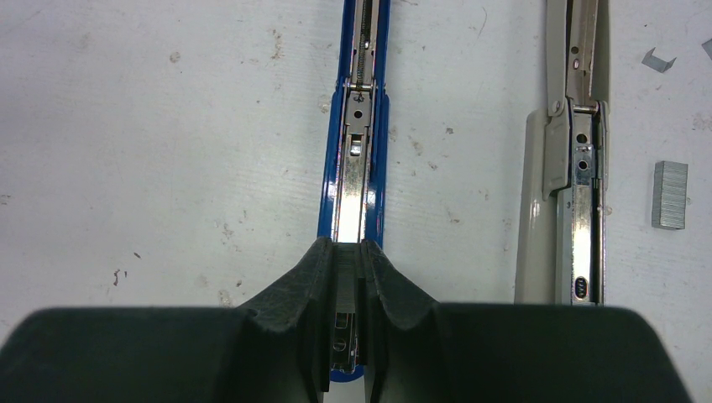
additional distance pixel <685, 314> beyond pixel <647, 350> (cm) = 15
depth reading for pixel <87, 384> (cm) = 3
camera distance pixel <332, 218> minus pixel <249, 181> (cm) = -3
